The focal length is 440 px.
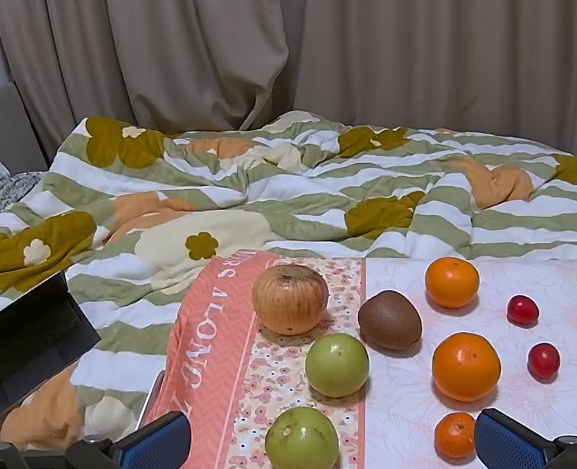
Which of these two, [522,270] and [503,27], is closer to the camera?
[522,270]

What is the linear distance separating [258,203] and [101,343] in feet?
1.688

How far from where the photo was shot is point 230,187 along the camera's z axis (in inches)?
43.78

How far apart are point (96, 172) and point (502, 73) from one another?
1372mm

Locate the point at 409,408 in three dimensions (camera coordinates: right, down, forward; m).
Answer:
(0.100, 0.143, 0.337)

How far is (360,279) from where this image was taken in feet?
1.617

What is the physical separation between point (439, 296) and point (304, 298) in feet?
0.465

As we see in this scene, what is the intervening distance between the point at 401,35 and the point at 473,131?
1.487 feet

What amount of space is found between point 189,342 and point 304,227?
53.6cm

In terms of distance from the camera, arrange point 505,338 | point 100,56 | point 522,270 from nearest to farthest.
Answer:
point 505,338 → point 522,270 → point 100,56

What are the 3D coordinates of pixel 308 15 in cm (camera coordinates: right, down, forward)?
(5.0, -74.2, 135.6)

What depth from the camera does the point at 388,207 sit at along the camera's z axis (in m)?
0.931

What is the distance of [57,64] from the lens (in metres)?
1.447

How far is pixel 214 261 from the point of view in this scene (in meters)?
0.556

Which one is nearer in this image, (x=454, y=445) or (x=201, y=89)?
(x=454, y=445)

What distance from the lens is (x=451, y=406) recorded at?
1.095 ft

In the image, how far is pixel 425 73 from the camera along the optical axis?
1.452 m

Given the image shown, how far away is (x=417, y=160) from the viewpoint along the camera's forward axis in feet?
3.895

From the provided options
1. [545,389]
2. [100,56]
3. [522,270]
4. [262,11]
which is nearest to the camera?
[545,389]

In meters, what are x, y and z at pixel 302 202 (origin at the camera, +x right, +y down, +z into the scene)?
(0.031, -0.075, 1.022)

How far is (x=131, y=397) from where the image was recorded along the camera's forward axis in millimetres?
628

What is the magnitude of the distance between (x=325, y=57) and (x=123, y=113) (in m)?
0.746

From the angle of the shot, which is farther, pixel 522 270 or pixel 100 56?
pixel 100 56
